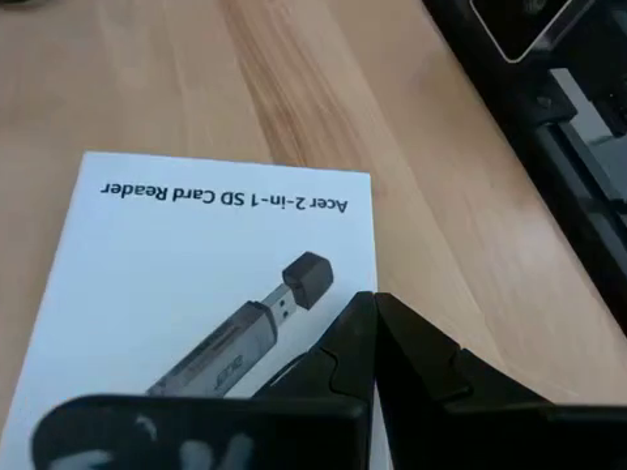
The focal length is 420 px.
Tell me the distance from the camera to the flat white cardboard box at (180, 307). (in cm) Round it.
=> 11
Estimate how far from the lens pixel (587, 55) is. (in cm) Round it.
=> 15
How much distance separates the camera from pixel (568, 235)? (in cm) Round it.
=> 16
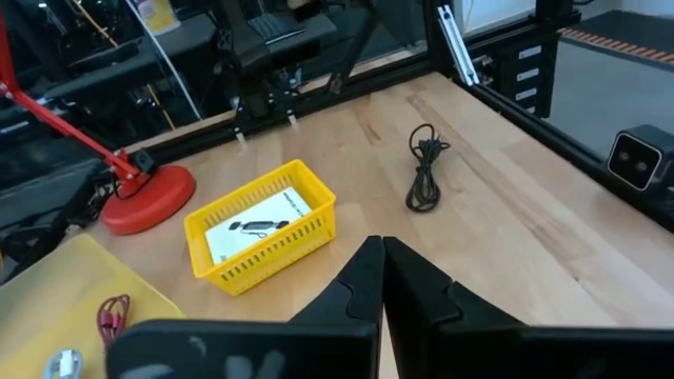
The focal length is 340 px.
Tell me the distance from the camera to pixel (146, 180). (in cm) Round it.
=> 55
Estimate how far from the lens pixel (390, 159) is. (in cm) Round it.
=> 48
How much distance separates the camera from pixel (79, 286)? (in cm) Round it.
=> 42
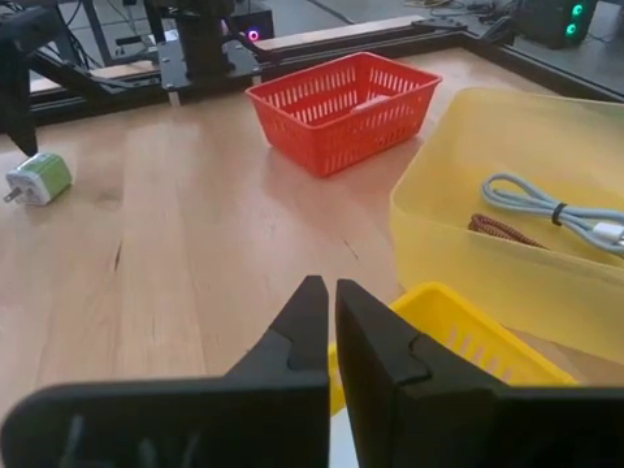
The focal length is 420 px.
Tell me the distance from the camera to pixel (44, 328). (in cm) Round it.
=> 27
Estimate how far from the lens pixel (243, 42) is. (in cm) Round it.
=> 58
How much distance separates the camera from the small yellow basket at (475, 345)? (in cm) Round it.
=> 19
